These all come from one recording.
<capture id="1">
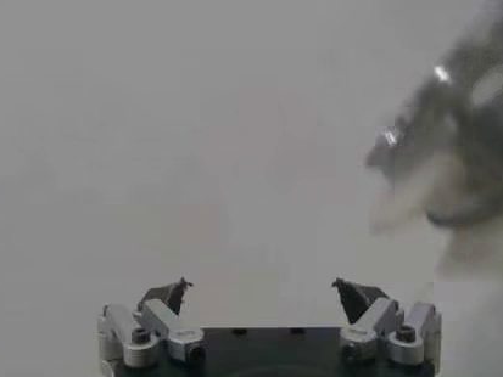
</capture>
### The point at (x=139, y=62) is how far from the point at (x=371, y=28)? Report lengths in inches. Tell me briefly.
Around 11.1 inches.

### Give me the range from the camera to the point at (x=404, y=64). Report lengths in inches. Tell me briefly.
I'd say 17.3 inches.

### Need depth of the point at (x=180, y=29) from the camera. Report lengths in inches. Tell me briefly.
19.7 inches.

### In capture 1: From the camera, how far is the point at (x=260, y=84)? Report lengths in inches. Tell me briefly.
Close to 18.6 inches.

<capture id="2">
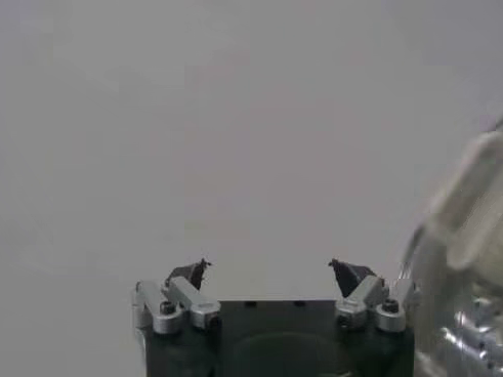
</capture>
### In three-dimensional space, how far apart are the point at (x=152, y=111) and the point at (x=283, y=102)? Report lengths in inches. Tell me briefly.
Close to 7.5 inches.

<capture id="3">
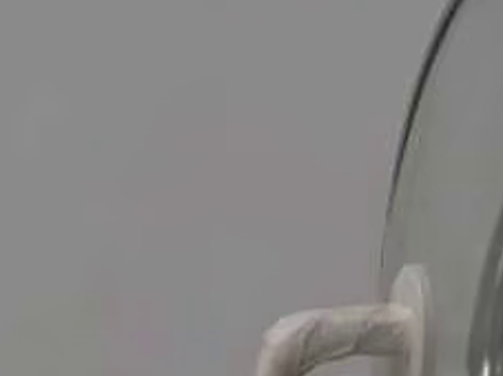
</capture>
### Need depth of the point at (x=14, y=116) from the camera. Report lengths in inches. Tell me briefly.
Looks like 20.2 inches.

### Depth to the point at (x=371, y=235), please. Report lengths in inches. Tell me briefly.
Estimated at 20.6 inches.

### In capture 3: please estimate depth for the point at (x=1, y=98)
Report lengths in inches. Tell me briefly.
20.3 inches or so.

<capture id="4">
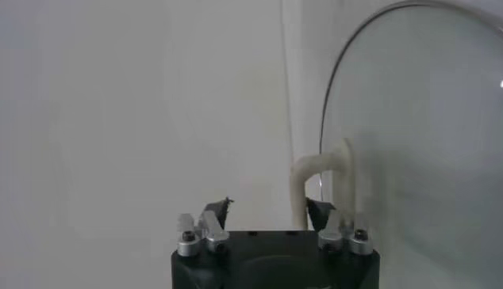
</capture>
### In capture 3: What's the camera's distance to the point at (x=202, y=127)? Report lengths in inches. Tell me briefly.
Its depth is about 20.6 inches.

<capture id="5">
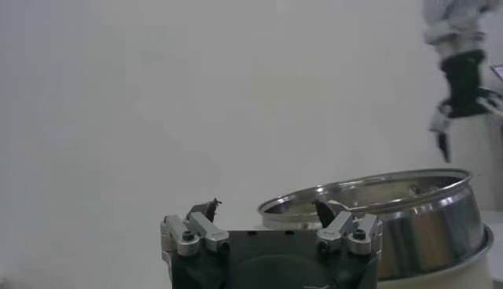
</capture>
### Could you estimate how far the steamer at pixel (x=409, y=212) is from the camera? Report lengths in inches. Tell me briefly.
I'd say 9.9 inches.

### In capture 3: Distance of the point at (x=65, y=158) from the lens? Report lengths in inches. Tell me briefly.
It's about 20.2 inches away.

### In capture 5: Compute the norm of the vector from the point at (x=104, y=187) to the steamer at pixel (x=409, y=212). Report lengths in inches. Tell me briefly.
I'd say 26.4 inches.

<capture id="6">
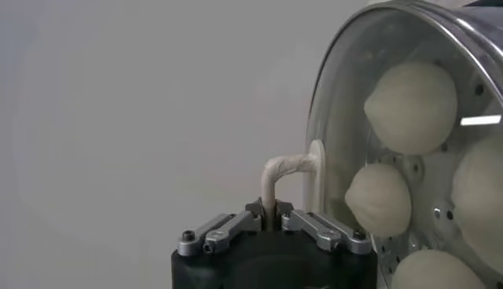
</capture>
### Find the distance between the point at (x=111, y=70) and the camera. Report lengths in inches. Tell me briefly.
It's 19.2 inches away.

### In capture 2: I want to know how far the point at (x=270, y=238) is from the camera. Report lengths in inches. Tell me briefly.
It's roughly 18.5 inches from the lens.

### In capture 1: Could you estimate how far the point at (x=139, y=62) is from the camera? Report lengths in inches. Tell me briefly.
19.8 inches, roughly.

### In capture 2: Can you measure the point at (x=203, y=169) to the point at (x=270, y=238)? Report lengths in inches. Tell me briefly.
That's roughly 5.4 inches.

